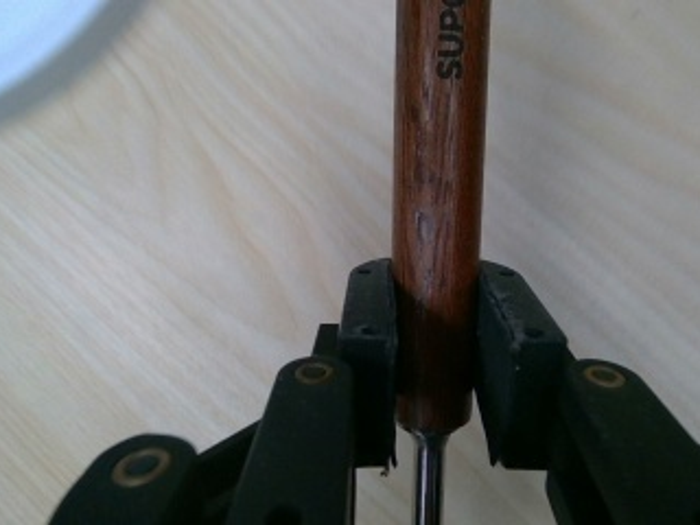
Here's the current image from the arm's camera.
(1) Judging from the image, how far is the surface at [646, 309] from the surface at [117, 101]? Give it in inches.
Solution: ~7.1in
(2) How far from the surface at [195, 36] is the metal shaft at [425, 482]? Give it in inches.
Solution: ~5.9in
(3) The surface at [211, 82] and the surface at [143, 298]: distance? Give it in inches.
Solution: ~2.9in
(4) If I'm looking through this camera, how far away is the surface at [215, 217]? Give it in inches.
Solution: ~6.1in
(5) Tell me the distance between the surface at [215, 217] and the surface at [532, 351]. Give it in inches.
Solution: ~4.4in
